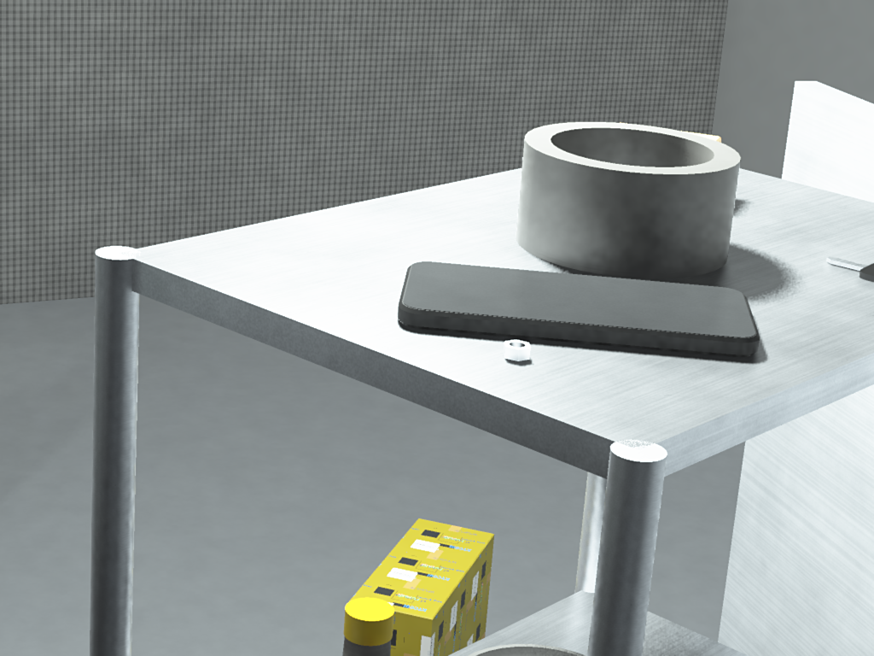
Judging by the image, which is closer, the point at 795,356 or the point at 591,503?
the point at 795,356

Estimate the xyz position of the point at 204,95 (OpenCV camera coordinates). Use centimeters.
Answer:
(-58.9, -58.9, 467.8)

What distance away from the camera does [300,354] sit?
0.736m

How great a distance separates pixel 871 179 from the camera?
4.662 ft

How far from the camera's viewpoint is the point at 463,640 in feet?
4.717

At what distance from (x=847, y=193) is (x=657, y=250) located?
2.215ft

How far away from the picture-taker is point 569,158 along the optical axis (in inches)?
32.41

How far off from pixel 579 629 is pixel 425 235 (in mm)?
352

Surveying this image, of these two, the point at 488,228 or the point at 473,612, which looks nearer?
the point at 488,228

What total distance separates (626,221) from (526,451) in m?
3.159

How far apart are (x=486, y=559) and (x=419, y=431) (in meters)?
2.552

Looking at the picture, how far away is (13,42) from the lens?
441.2cm

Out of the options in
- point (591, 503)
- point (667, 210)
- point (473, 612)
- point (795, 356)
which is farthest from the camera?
point (473, 612)

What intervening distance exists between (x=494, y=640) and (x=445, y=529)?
38.3 cm

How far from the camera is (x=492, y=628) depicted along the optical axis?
319.1 centimetres

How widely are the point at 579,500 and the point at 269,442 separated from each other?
0.671 metres

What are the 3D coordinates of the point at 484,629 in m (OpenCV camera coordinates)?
(0.038, 0.245, 1.501)

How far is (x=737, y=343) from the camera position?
72.8 centimetres

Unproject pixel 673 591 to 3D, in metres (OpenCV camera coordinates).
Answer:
(0.433, 0.482, 3.376)

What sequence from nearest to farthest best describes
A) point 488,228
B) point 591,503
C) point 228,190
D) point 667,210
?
point 667,210 < point 488,228 < point 591,503 < point 228,190

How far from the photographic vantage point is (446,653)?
139.2 cm

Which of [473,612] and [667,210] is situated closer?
[667,210]

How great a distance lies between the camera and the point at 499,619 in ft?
10.572
